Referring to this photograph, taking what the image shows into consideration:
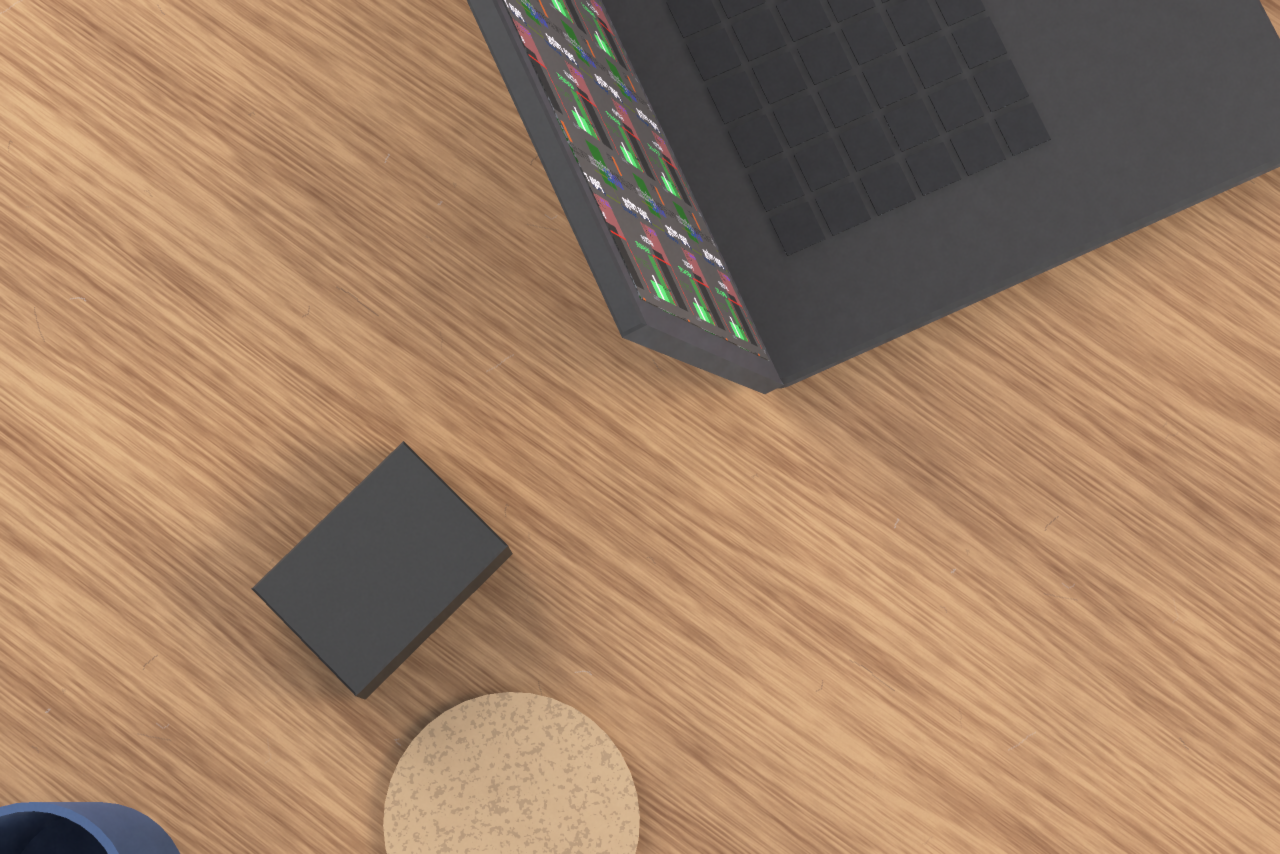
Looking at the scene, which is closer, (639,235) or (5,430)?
(639,235)

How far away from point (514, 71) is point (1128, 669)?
0.345 meters

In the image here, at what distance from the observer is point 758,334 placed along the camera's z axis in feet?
2.690

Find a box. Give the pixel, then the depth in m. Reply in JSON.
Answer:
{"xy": [382, 571], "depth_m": 0.791}

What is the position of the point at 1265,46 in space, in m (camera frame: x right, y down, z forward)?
(0.241, -0.147, 0.840)

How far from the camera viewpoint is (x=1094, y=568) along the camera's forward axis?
2.684 ft

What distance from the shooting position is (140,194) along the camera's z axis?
0.845 metres

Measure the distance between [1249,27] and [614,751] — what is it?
369 millimetres

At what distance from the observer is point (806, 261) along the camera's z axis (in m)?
0.827

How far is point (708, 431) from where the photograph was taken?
0.828 m

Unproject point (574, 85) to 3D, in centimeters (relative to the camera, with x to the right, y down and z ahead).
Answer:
(-2.1, -10.7, 68.4)

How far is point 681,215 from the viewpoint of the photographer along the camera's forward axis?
772 millimetres

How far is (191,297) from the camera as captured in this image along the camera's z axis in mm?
838

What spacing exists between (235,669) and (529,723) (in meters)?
0.112

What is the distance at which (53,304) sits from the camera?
838mm

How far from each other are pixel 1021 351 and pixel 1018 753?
0.152 m

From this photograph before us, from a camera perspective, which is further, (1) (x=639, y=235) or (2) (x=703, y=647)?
(2) (x=703, y=647)
